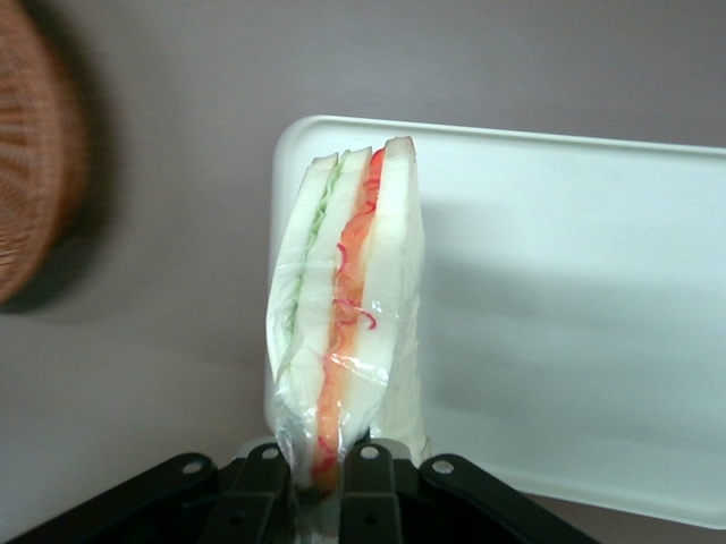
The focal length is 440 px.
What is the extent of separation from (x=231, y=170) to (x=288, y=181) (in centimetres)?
4.6

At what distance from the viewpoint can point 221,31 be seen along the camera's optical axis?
313 mm

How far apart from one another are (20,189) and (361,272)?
35.5 centimetres

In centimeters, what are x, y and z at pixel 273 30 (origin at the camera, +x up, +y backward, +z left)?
(17.4, -30.7, 6.5)

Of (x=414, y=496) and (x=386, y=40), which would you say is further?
(x=386, y=40)

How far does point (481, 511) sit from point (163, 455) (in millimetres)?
401

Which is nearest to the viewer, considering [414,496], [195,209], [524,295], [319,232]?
[414,496]

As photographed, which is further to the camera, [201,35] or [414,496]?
[201,35]

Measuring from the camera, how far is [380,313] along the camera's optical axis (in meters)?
0.135

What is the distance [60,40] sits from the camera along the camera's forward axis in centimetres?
33.5

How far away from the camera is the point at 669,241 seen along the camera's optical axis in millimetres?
290

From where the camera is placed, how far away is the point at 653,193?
286 mm

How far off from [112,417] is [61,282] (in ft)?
0.438

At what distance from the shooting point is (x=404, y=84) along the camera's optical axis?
29.9cm

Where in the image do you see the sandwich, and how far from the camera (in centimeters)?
(353, 296), 13.8 centimeters

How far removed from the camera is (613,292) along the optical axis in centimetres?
30.4

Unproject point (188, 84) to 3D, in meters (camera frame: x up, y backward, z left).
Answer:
(0.144, -0.326, 0.132)

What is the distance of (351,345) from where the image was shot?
12.9 centimetres

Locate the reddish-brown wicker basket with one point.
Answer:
[34, 171]
